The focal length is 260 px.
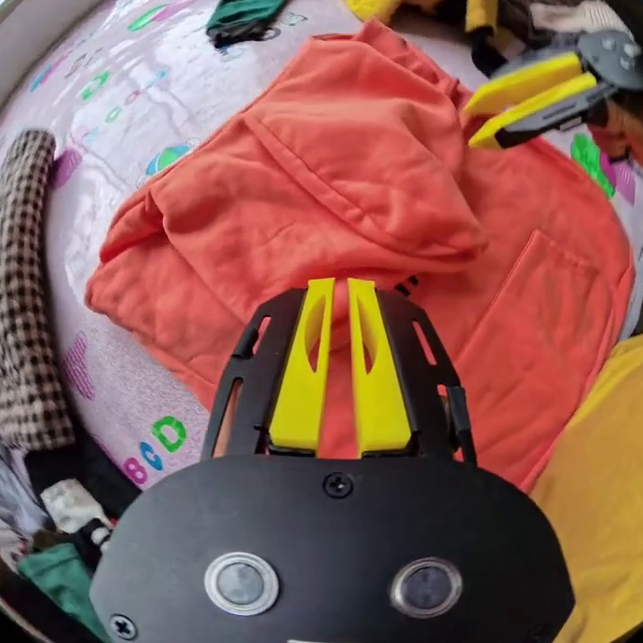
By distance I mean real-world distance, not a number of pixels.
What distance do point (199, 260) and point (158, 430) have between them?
0.212 m

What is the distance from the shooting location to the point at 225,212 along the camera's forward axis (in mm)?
226

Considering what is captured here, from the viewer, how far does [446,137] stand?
0.695 feet

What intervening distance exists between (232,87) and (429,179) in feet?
1.103

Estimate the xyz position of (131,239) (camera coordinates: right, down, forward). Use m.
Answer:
(-0.212, -0.084, 0.237)

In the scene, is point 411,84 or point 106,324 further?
point 106,324

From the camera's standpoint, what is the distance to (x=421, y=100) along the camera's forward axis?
0.711 ft

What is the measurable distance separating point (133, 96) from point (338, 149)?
453 mm

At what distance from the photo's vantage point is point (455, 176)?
21.7cm

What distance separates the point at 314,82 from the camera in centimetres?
21.8

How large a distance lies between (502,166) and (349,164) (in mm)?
227

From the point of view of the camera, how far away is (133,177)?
28.5 cm

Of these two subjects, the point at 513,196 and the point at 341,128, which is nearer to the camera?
the point at 341,128

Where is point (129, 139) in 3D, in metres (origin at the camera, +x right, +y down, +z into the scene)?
(-0.318, -0.280, 0.288)

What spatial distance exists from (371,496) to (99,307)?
31.6 cm

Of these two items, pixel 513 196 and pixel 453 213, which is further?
pixel 513 196

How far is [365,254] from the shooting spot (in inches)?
8.46

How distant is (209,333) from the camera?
0.774 feet

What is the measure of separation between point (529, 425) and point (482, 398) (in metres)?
0.083

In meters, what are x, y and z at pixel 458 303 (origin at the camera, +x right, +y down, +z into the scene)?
(0.145, -0.017, 0.256)

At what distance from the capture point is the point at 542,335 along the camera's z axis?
24.2 cm
